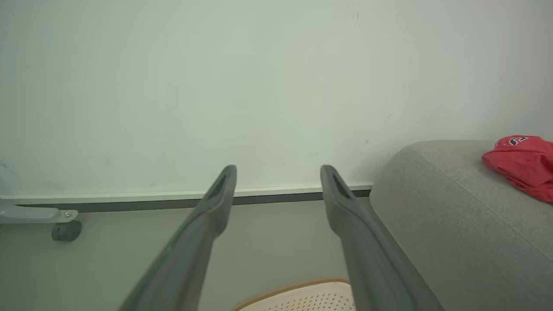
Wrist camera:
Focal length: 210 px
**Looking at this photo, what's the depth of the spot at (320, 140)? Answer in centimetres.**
Roughly 64.6 cm.

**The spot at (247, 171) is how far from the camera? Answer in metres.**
It's 0.656 m away.

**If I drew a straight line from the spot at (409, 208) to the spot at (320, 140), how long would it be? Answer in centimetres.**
approx 29.6 cm

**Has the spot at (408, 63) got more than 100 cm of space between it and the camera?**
no

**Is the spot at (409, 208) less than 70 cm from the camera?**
yes

